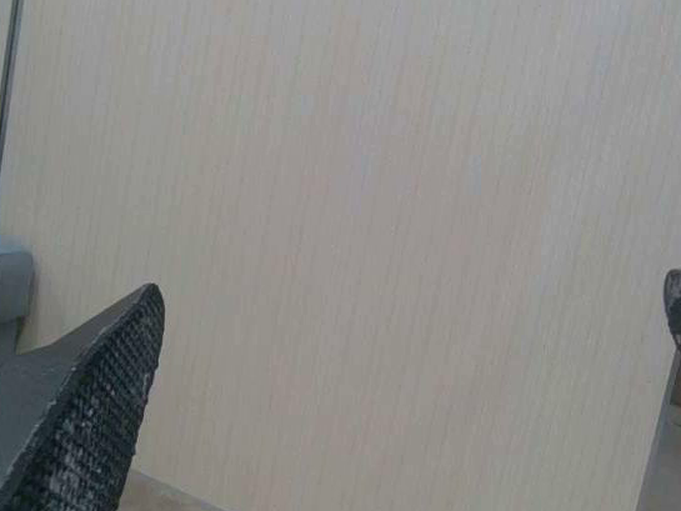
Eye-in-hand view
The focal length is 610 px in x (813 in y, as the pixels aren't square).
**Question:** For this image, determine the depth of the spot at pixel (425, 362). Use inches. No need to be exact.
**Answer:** 42 inches.

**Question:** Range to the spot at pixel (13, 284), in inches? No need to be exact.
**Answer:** 47 inches.

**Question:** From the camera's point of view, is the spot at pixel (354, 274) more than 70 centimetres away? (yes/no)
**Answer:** Yes.

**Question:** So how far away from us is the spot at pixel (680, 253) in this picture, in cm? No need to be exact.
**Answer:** 93 centimetres.

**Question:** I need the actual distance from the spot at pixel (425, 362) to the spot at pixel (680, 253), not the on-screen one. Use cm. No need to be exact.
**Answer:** 43 centimetres.

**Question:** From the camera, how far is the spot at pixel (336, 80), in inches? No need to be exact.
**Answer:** 40 inches.

